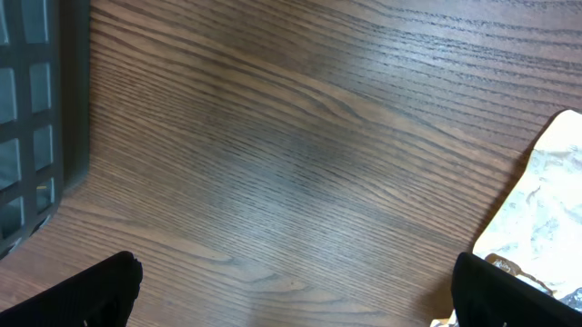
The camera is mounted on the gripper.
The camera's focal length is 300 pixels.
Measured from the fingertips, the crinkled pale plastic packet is 7.3 inches away.
